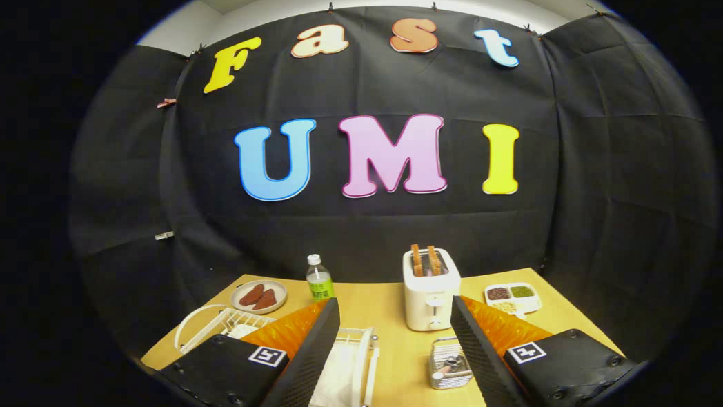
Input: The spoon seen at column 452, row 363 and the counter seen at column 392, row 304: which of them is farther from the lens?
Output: The counter
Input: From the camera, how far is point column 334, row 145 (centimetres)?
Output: About 71.2 cm
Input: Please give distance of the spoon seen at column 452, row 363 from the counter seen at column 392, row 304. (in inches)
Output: About 11.8 in
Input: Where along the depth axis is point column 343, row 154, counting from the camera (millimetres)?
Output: About 714 mm
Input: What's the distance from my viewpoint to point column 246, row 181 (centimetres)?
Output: About 74.8 cm
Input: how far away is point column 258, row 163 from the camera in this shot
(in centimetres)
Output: About 73.6 cm
